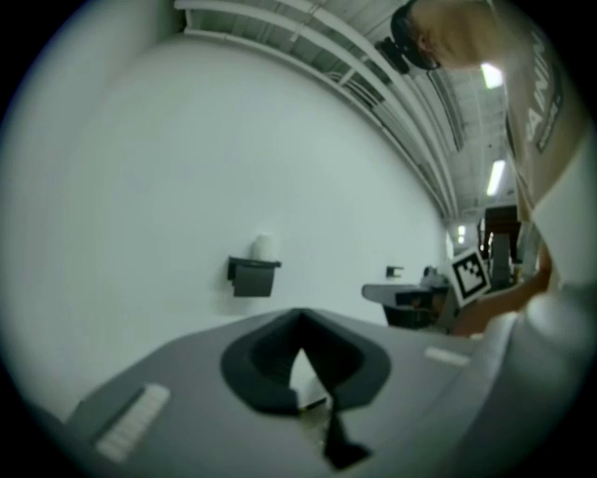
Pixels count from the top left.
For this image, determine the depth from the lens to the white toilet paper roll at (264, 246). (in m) 0.471 m
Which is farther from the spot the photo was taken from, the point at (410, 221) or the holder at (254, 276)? the point at (410, 221)
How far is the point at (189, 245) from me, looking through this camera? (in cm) 41.5 cm
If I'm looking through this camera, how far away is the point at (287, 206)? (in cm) 61.1 cm
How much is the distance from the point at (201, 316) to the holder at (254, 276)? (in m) 0.270 m
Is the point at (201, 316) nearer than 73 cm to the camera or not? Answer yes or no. yes
